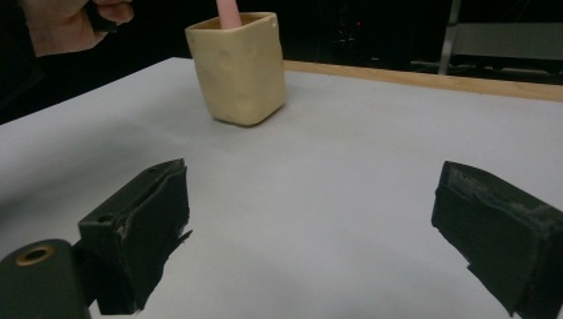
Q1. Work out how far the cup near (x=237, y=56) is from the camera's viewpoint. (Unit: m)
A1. 0.289 m

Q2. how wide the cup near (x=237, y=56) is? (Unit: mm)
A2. 98 mm

